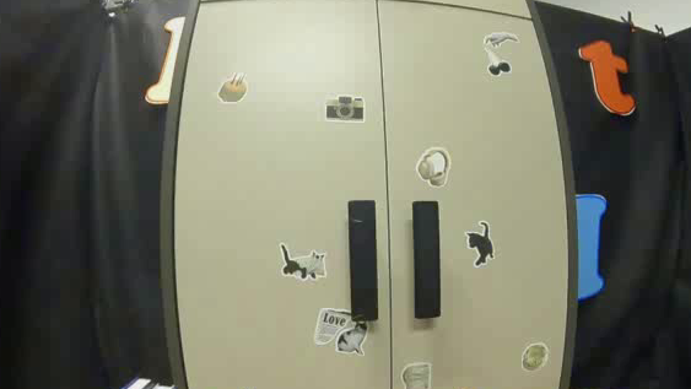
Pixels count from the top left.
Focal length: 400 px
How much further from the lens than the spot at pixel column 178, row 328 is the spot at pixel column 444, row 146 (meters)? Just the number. 0.059
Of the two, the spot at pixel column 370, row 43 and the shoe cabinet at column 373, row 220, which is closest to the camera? shoe cabinet at column 373, row 220
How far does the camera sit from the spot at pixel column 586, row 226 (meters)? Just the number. 0.632
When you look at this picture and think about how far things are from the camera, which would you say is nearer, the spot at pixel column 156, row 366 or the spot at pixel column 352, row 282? spot at pixel column 352, row 282
